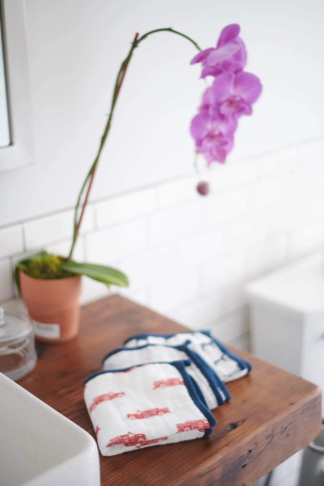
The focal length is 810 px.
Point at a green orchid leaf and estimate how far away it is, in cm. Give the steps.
Pixel: (97, 273)
Opposite edges: (60, 264), (128, 281)
Size in pixels = √((128 − 60)² + (281 − 264)²) = 70 px
Actual size ≈ 11.8 cm
Distance = focal length × actual size / size in pixels = 810 × 11.8 / 70 = 136.5 cm
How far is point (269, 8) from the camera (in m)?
1.763
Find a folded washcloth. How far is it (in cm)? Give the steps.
Pixel: (146, 407)
Opposite edges: (87, 408), (206, 406)
Size in pixels = √((206 − 87)² + (408 − 406)²) = 119 px
Actual size ≈ 17.4 cm
Distance = focal length × actual size / size in pixels = 810 × 17.4 / 119 = 118.4 cm
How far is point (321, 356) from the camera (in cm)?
181.2
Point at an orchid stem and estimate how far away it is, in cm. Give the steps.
Pixel: (107, 128)
Opposite edges: (68, 258), (156, 29)
Size in pixels = √((156 − 68)² + (258 − 29)²) = 245 px
Actual size ≈ 40.0 cm
Distance = focal length × actual size / size in pixels = 810 × 40.0 / 245 = 132.2 cm
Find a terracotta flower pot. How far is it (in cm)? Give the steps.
Pixel: (53, 306)
Opposite edges: (22, 270), (67, 340)
Size in pixels = √((67 − 22)² + (340 − 270)²) = 83 px
Actual size ≈ 14.3 cm
Distance = focal length × actual size / size in pixels = 810 × 14.3 / 83 = 139.6 cm
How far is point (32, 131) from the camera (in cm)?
136.7
